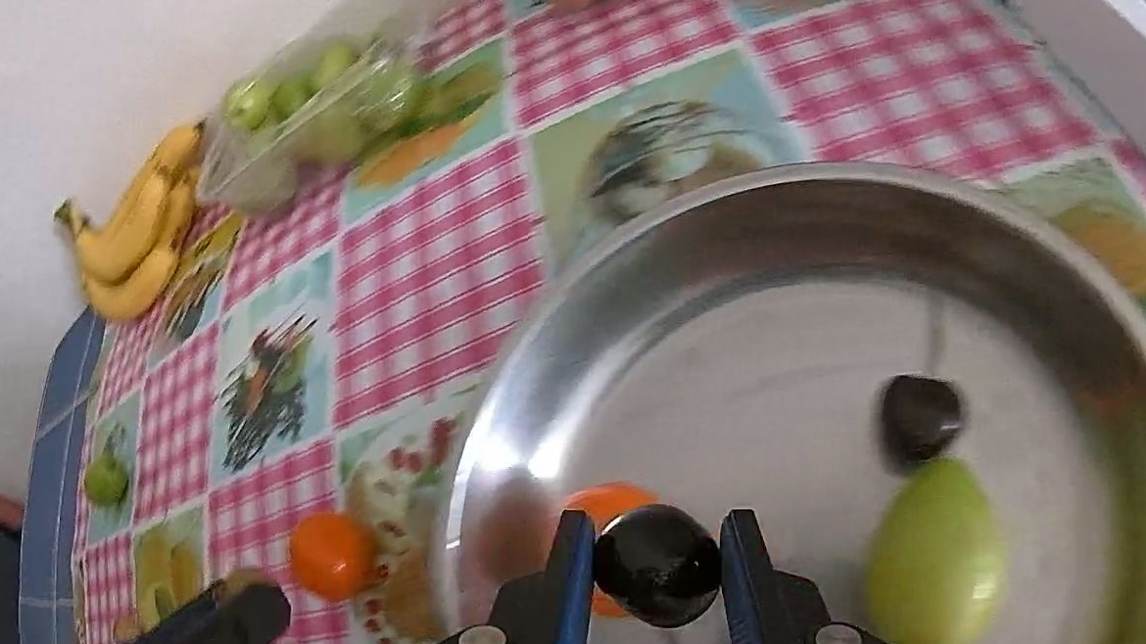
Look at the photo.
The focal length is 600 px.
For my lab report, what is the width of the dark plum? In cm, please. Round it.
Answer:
3 centimeters
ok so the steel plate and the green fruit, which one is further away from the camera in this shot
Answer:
The steel plate
